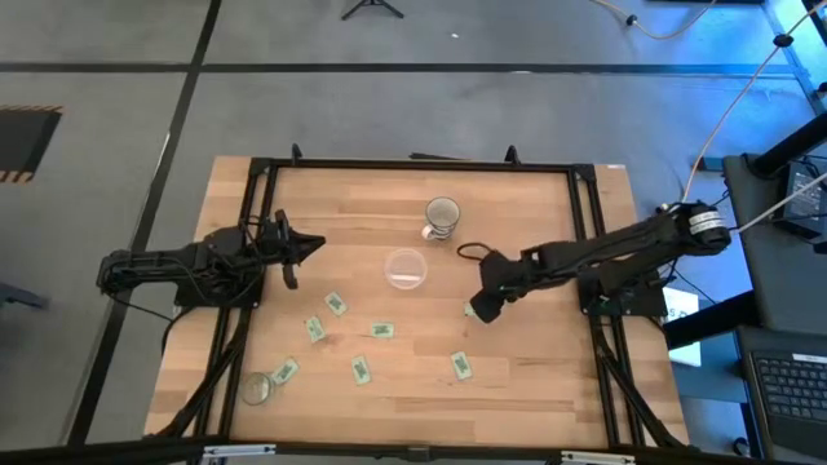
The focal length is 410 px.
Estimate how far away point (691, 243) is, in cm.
66.8
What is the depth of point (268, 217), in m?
0.847
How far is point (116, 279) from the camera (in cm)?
88.5
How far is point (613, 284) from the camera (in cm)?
89.4
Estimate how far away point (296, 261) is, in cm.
88.5
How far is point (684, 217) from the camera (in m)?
0.709
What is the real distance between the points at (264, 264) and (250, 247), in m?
0.046
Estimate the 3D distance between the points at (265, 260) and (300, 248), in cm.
7.5
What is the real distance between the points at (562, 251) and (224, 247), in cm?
63.5
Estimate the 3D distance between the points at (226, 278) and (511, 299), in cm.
62.7
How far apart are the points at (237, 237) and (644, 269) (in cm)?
80.7
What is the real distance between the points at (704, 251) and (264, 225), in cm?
80.4
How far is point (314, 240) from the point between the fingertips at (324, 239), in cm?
2.4
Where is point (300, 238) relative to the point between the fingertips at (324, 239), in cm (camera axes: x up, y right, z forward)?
0.3, -5.0, -1.7
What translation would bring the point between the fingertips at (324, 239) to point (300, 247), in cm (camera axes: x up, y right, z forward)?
-1.6, -4.6, -3.1
